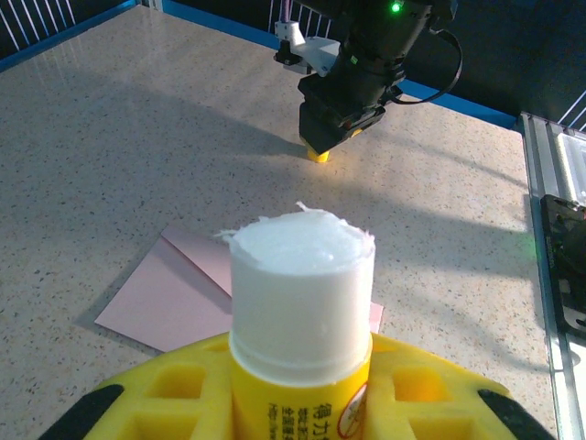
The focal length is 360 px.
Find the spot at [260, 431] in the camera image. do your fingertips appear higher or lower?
higher
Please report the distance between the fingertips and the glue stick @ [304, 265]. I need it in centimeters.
about 4.8 centimeters
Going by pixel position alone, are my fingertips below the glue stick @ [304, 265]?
yes
